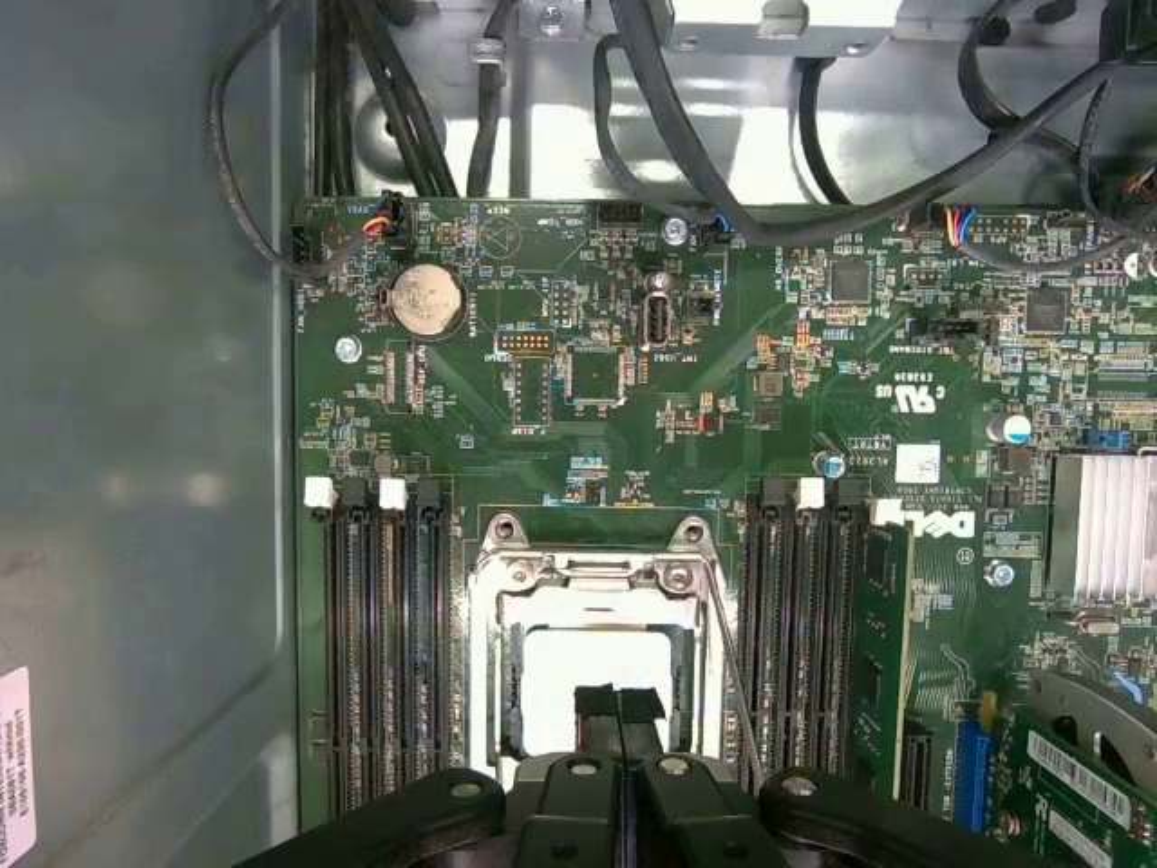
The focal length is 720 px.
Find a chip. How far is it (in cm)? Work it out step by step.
Position in the image: (1045, 311)
Edges: (1046, 286), (1046, 331)
Apparent span = 331 - 286 = 45 px
Real span ≈ 1.3 cm
Distance from the camera = focal length * real span / apparent span = 720 * 1.3 / 45 = 20.8 cm
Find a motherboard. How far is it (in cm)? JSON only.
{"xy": [821, 496], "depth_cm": 19.7}
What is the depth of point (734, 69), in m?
0.220
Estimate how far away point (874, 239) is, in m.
0.211
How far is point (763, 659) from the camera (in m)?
0.217
